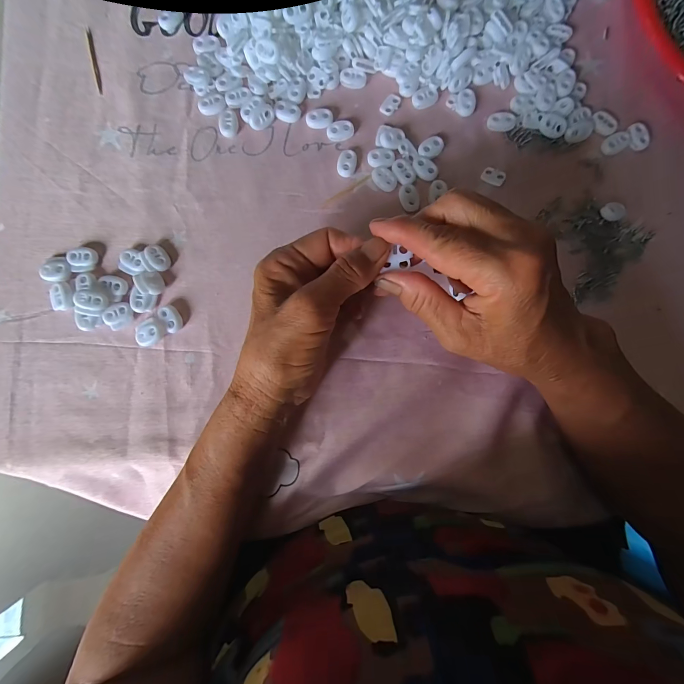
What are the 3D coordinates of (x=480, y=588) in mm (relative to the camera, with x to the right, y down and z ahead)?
(75, 134, 180)

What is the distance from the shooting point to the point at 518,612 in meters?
0.169

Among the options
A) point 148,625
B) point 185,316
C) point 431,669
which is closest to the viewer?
point 431,669

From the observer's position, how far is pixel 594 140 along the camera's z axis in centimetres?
27.8

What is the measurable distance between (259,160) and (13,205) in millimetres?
200

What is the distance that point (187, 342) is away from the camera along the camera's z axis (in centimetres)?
25.7

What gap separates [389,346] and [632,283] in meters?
0.203

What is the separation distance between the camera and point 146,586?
19.9cm

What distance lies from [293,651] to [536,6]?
49.2cm

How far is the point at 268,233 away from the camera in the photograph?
267 mm

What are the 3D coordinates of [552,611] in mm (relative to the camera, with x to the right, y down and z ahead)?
(107, 137, 169)

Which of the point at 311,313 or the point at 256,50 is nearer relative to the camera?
the point at 311,313

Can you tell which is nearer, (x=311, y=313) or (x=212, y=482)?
(x=311, y=313)

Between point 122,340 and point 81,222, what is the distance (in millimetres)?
104

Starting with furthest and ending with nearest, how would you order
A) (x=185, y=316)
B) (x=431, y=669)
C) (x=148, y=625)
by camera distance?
(x=185, y=316), (x=148, y=625), (x=431, y=669)

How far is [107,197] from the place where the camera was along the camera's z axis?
27.0 cm

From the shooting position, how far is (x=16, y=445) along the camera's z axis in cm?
24.5

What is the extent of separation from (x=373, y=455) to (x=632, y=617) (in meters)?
0.155

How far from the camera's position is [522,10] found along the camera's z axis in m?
0.282

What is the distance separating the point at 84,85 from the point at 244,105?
137mm

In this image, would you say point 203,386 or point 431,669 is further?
point 203,386

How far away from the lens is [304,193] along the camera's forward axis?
0.895ft

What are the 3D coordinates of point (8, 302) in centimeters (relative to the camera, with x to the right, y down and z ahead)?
(-26.0, -3.1, 25.8)
